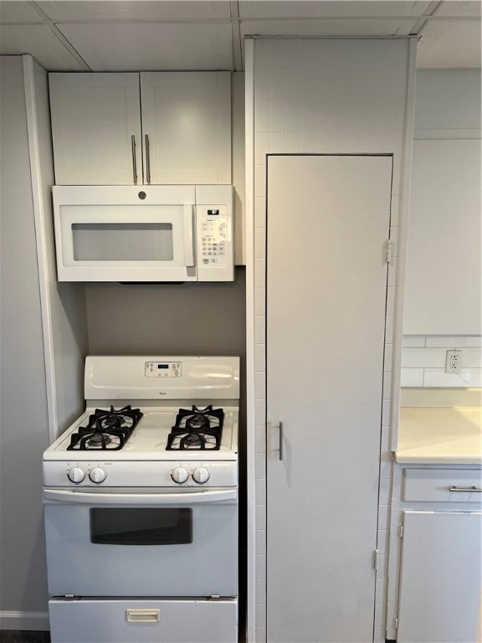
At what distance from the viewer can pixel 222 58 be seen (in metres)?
1.61

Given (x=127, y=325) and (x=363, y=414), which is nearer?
(x=363, y=414)

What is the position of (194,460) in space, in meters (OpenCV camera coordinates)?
(-0.17, 0.49, 1.56)

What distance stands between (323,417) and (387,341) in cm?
36

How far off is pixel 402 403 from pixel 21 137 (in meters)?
1.96

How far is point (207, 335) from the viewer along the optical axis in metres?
2.11

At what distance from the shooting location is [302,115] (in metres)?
1.49

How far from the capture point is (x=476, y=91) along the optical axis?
1862 millimetres

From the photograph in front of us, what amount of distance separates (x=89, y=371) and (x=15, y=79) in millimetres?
1185

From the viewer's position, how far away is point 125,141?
68.8 inches

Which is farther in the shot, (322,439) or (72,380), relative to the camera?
(72,380)

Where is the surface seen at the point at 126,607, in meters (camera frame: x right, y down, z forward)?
(-0.42, 1.06, 1.63)

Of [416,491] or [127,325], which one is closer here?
[416,491]

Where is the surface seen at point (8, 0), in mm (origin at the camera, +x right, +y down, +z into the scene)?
(-665, -919, 1256)

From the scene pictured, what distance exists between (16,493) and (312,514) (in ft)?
3.93

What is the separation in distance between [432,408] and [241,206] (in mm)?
1283

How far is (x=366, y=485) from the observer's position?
1646 mm

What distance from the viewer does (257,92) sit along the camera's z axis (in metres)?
1.48

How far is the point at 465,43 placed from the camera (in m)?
1.58

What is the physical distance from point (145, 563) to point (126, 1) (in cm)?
184

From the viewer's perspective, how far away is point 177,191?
5.60 ft
